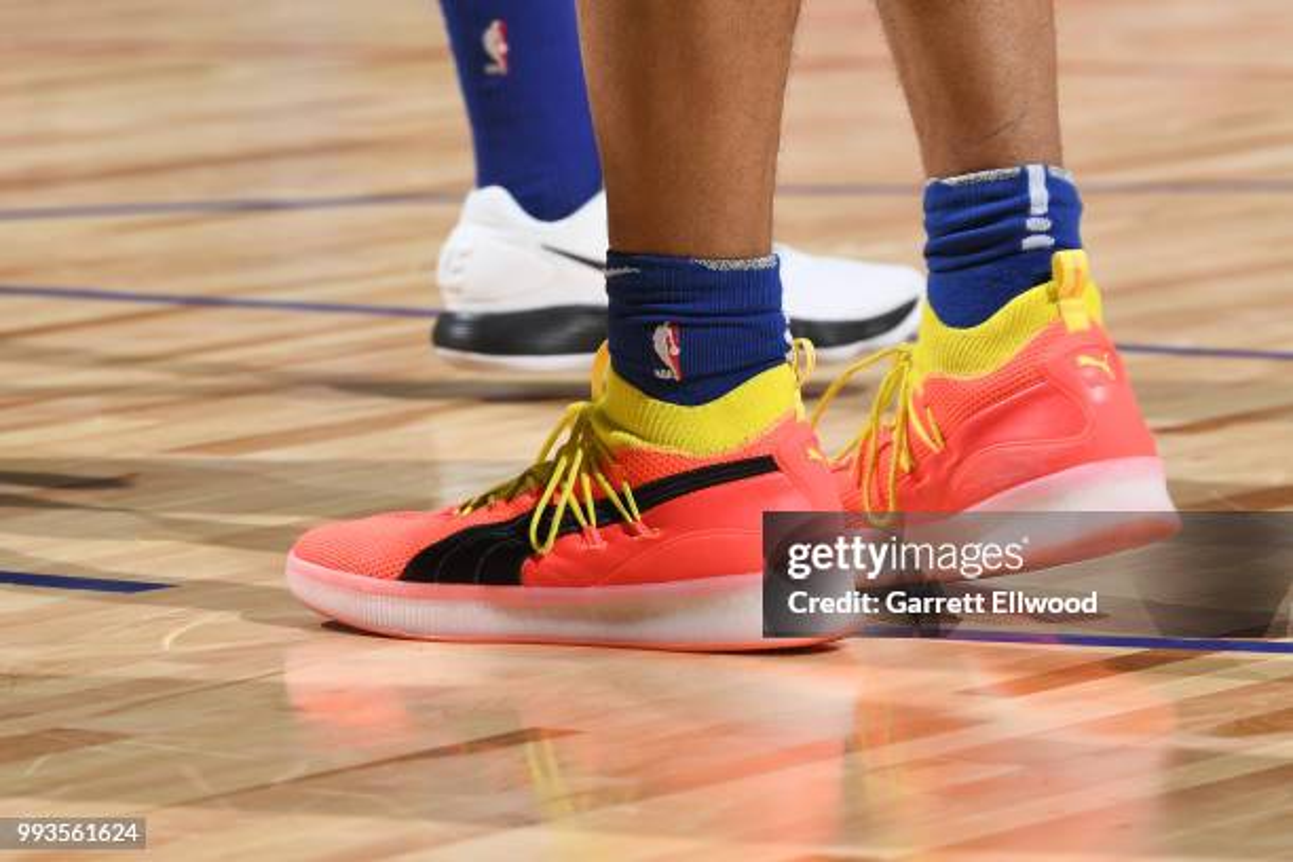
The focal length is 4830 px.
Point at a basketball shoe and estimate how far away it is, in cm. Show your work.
Pixel: (592, 533)
Edges: (309, 605), (829, 470)
Apparent span = √((829 − 309)² + (605 − 470)²) = 537 px
Actual span ≈ 30.2 cm
Distance = focal length × actual span / apparent span = 4830 × 30.2 / 537 = 271.6 cm
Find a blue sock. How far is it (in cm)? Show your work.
Pixel: (694, 324)
Edges: (611, 322), (784, 324)
Apparent span = √((784 − 611)² + (324 − 322)²) = 173 px
Actual span ≈ 9.6 cm
Distance = focal length × actual span / apparent span = 4830 × 9.6 / 173 = 268.0 cm
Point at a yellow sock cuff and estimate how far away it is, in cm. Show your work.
Pixel: (700, 419)
Edges: (596, 425), (801, 404)
Apparent span = √((801 − 596)² + (425 − 404)²) = 206 px
Actual span ≈ 11.5 cm
Distance = focal length × actual span / apparent span = 4830 × 11.5 / 206 = 269.6 cm
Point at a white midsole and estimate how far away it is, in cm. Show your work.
Pixel: (546, 611)
Edges: (292, 590), (841, 628)
Apparent span = √((841 − 292)² + (628 − 590)²) = 550 px
Actual span ≈ 30.9 cm
Distance = focal length × actual span / apparent span = 4830 × 30.9 / 550 = 271.4 cm
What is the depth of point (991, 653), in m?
2.656
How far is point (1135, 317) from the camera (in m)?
3.709
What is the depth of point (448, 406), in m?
3.454
